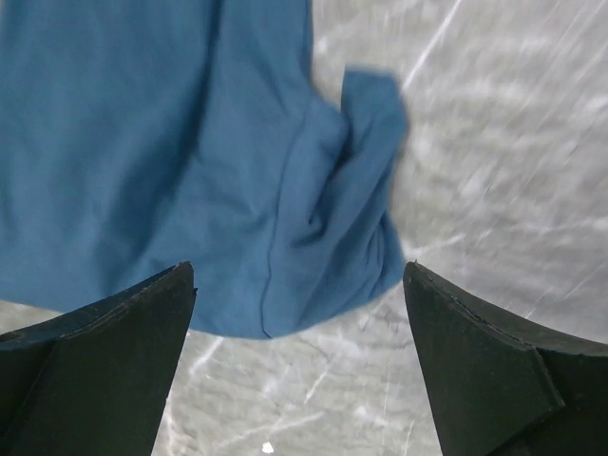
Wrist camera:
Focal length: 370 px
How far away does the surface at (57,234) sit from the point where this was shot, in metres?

Approx. 0.257 metres

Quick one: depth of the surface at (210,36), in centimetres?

Approx. 25.1 centimetres

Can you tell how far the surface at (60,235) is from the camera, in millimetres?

Approx. 256 millimetres

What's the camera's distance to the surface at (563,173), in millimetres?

Approx. 207 millimetres

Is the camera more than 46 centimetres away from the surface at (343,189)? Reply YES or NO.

NO

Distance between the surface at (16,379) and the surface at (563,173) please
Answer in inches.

Approx. 9.7 inches

